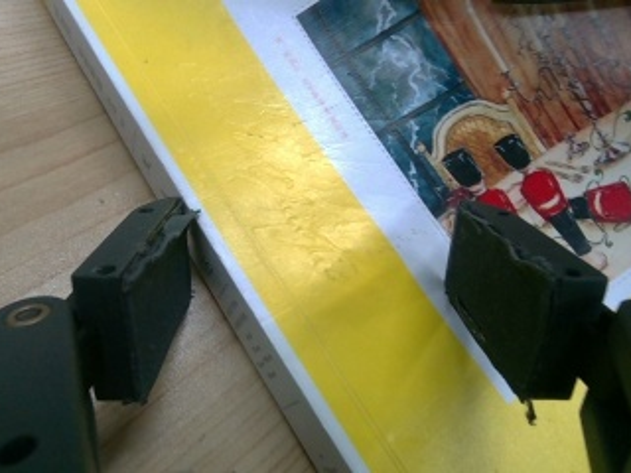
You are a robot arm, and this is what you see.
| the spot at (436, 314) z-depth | 4 in |
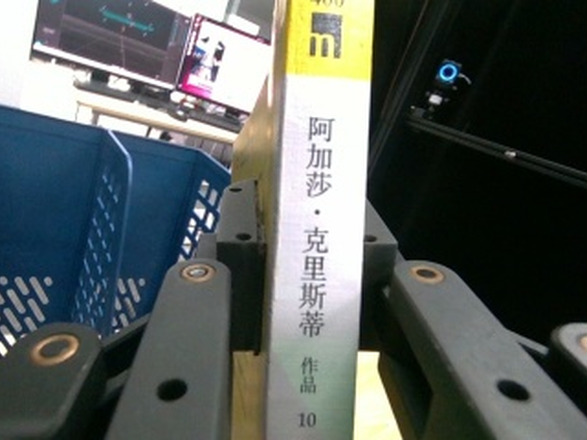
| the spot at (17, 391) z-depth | 2 in |
